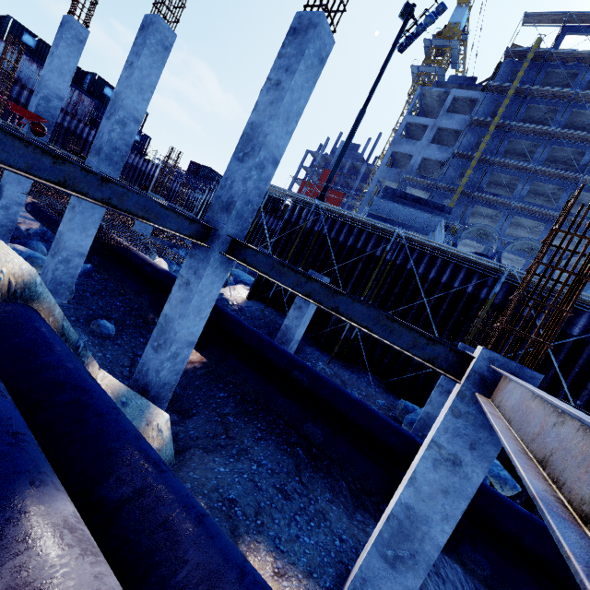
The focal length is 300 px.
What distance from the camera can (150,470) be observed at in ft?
8.70

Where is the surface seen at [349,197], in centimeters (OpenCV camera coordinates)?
(1232, -2184, 6625)

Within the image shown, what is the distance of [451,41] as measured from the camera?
157 feet

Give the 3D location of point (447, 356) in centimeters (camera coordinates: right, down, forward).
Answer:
(196, 79, 380)

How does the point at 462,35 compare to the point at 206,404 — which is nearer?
the point at 206,404

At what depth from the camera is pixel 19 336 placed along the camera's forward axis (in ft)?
11.8

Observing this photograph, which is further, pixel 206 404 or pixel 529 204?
pixel 529 204

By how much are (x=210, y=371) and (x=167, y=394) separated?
2.96 meters

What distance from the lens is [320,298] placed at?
4.69 metres

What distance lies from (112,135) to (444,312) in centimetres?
1274

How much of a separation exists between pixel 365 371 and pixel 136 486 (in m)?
11.6

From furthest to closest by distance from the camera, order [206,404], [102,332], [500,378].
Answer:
[102,332] → [206,404] → [500,378]

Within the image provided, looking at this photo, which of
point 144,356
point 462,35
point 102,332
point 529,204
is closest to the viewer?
point 144,356

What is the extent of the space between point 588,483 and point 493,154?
131ft

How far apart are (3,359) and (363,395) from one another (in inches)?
394

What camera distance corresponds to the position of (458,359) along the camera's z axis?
3.74 m

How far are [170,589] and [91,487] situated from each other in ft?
3.32

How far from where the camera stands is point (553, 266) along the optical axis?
3.25 m

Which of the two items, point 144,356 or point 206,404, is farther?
point 206,404

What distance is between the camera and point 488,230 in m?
12.4

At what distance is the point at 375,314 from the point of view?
4.27 metres

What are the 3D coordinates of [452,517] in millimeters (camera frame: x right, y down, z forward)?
(1775, 2515, 3332)

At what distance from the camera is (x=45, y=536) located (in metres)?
1.62
